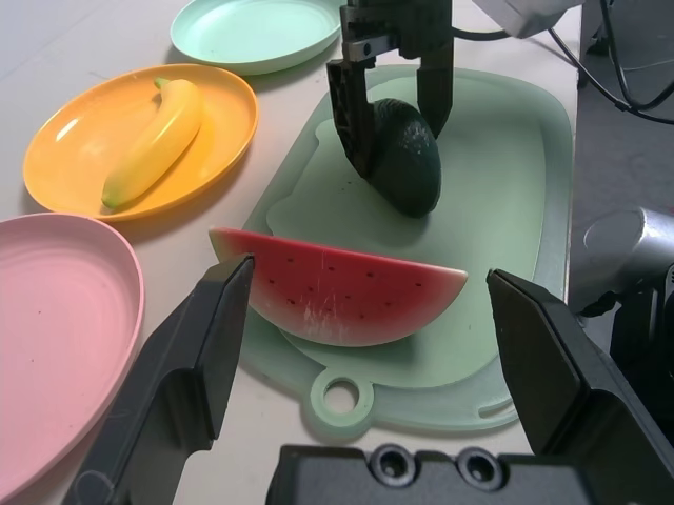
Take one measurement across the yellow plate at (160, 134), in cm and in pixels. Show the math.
Physical size ≈ 19.8 cm
Endpoints: (27, 190), (254, 96)
Apparent size = √((254 − 27)² + (190 − 96)²) = 246 px
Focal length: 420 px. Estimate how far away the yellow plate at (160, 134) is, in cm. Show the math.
Depth = focal length × physical size / apparent size = 420 × 19.8 / 246 = 33.8 cm
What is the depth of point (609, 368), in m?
0.08
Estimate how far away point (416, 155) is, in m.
0.27
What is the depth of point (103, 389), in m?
0.24
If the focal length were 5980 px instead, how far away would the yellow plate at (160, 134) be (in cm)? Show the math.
Depth = focal length × physical size / apparent size = 5980 × 19.8 / 246 = 481.3 cm
